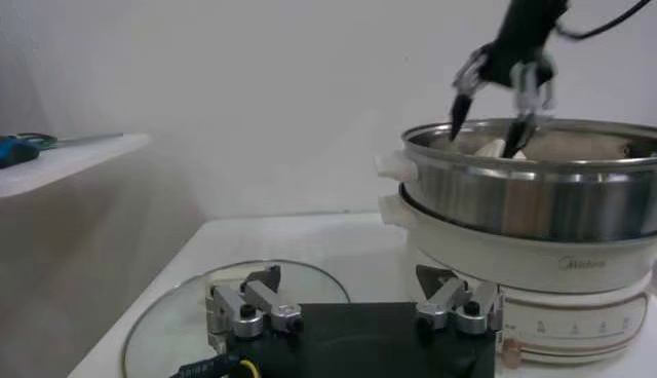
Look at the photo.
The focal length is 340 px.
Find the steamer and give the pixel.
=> (534,205)
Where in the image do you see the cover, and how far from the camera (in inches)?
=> (196,309), 18.3 inches
